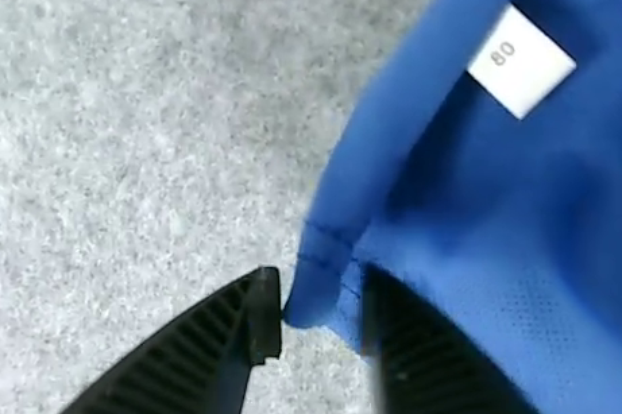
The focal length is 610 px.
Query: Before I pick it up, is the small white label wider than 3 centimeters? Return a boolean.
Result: false
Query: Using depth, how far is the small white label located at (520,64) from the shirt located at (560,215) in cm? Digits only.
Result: 3.1
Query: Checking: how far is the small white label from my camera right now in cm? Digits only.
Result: 12.1
